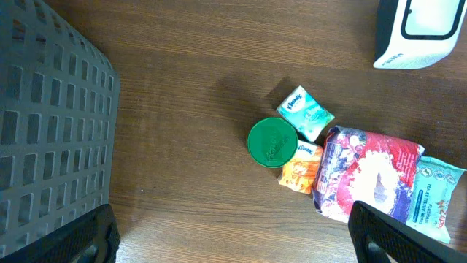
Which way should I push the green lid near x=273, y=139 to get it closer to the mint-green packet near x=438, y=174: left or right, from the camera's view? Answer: right
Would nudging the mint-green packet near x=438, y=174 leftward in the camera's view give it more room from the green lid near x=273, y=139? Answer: no
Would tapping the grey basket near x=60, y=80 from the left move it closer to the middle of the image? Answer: yes
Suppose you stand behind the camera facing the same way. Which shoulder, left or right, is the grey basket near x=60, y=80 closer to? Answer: left
